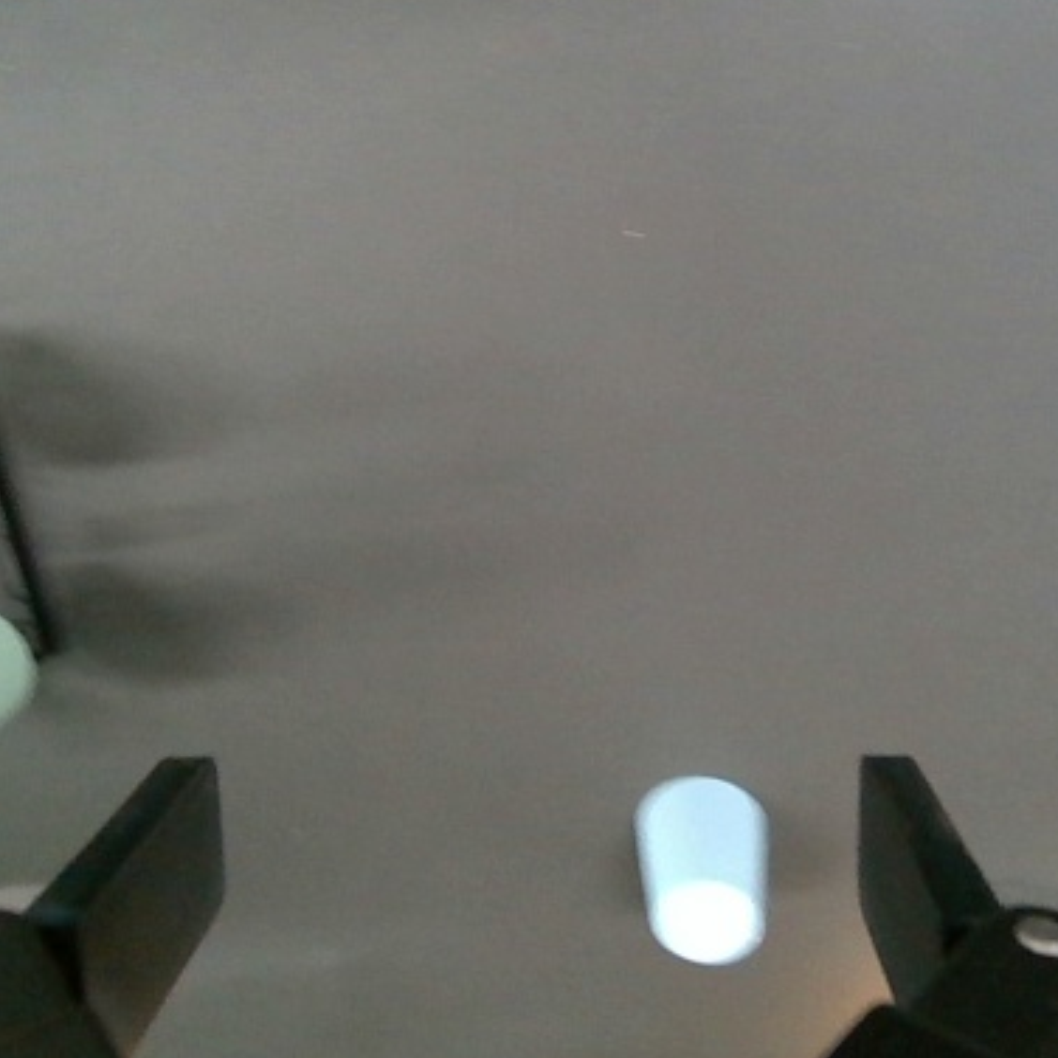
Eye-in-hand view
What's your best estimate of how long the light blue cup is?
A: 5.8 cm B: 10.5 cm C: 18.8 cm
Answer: B
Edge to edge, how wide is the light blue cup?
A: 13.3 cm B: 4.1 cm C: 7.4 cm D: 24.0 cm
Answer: C
